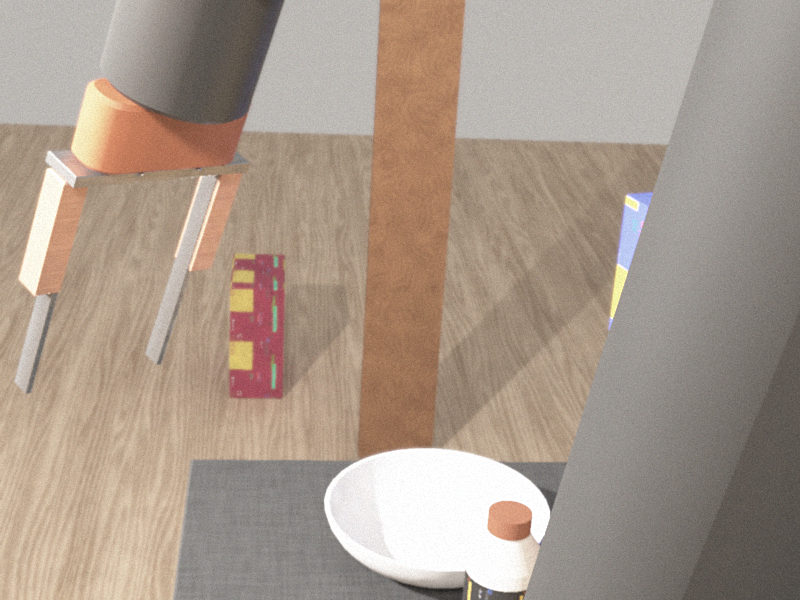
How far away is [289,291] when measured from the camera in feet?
12.60

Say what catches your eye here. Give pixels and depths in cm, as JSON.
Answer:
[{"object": "bottle", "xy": [502, 554], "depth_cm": 85.7}]

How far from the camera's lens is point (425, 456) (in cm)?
107.0

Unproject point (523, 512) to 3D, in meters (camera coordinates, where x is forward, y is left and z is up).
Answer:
(0.865, -0.082, -0.141)

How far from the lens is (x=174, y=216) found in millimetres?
4375

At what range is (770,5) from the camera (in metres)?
0.26

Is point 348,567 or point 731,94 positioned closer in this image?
point 731,94

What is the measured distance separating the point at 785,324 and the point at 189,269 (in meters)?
0.44

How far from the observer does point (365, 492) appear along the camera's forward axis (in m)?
1.04

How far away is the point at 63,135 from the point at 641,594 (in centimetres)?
507.8

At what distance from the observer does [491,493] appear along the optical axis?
1.05 meters

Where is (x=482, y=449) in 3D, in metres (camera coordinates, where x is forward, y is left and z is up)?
(3.040, -0.192, -0.348)

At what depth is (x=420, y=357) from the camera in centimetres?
288.2

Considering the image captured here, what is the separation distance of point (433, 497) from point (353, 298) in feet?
9.08

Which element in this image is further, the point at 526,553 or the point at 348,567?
the point at 348,567

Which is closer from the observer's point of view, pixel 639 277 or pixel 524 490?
pixel 639 277

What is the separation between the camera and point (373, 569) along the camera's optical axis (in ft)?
3.10

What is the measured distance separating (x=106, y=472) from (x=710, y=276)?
269.1 cm
